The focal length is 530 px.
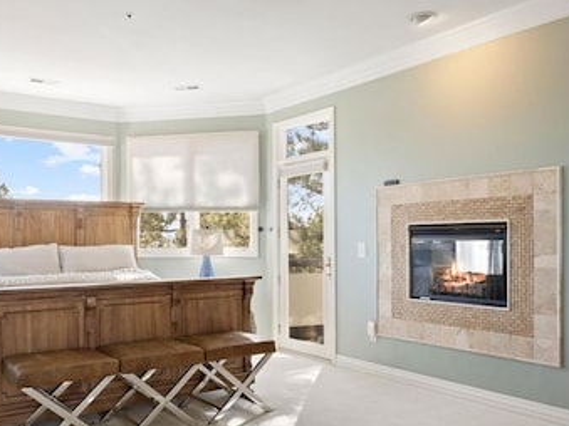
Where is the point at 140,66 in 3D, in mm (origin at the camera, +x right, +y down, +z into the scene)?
(-1363, -1369, 4932)

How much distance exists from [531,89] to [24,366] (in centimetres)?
380

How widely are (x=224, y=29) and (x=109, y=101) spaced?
8.23 ft

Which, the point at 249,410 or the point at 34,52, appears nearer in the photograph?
the point at 249,410

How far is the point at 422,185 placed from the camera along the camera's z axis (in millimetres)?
4645

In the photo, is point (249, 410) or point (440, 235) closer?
point (249, 410)

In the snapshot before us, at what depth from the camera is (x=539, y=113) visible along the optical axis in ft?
13.0

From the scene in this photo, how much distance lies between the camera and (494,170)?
4.21 m

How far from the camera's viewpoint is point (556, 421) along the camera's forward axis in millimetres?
3721

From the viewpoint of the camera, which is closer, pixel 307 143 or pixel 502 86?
pixel 502 86

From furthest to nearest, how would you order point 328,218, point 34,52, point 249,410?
point 328,218, point 34,52, point 249,410

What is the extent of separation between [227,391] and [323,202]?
2385 millimetres

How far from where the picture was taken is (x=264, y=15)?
3998 millimetres

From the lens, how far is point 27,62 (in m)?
4.71

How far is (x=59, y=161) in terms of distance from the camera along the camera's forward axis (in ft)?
20.0

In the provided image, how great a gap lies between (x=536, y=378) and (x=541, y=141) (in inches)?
64.4

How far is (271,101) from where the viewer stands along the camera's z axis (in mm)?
6202

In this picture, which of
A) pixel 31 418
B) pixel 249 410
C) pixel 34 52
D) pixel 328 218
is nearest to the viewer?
pixel 31 418

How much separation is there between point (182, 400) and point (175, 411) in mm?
489

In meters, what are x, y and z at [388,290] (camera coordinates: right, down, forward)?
(0.90, 0.70, 4.86)

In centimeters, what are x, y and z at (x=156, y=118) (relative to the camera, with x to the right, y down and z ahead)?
(-159, -116, 647)

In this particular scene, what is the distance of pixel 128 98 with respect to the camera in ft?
19.8

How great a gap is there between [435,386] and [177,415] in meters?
2.22
